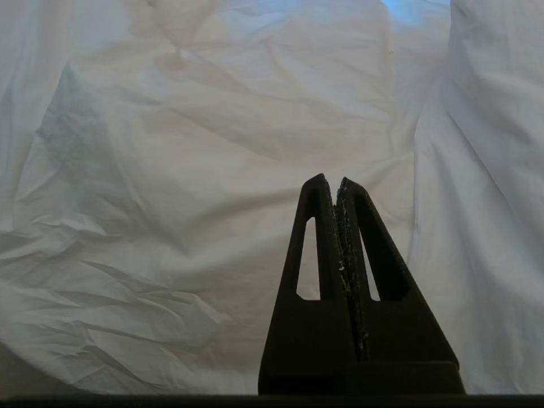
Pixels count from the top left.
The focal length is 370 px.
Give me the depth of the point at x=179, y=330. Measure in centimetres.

34.8 cm

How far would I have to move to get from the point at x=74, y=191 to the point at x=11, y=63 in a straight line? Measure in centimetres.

15.7 cm

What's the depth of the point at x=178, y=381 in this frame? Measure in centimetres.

34.9 cm

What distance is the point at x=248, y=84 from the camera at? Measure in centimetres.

35.4 cm

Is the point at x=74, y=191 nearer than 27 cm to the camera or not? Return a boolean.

false

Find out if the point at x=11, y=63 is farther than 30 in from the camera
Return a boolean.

false

